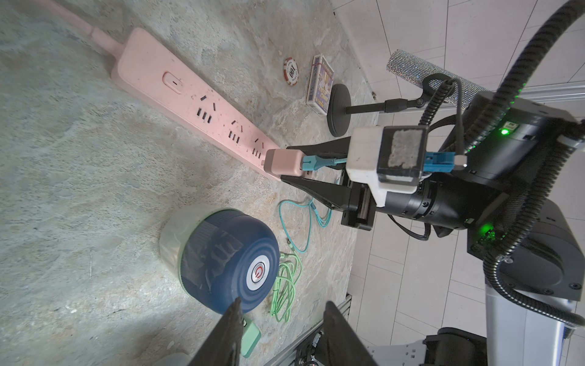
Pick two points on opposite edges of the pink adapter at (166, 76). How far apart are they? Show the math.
Real size ≈ 4.8 cm
Edges: (145, 101), (180, 61)
Apparent size = √((180 - 145)² + (101 - 61)²) = 53 px
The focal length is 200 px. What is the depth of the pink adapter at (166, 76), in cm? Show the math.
Distance from the camera = focal length × real size / apparent size = 200 × 4.8 / 53 = 18.1 cm
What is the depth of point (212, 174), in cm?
25.7
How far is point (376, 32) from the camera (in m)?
0.490
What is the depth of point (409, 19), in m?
0.445
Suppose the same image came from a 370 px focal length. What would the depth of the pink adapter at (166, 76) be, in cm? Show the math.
Distance from the camera = focal length × real size / apparent size = 370 × 4.8 / 53 = 33.5 cm
